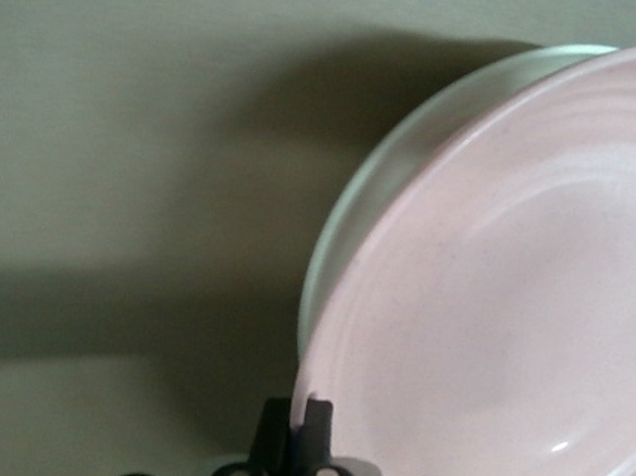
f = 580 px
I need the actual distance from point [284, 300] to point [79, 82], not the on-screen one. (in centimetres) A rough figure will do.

10 cm

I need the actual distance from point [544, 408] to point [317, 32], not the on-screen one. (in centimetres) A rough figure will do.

15 cm

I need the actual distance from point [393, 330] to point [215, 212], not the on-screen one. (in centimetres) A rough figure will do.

8 cm

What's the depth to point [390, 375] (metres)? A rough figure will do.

0.17 m

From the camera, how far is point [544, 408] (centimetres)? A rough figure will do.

19 cm

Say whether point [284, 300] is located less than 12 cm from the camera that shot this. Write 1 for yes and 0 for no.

0

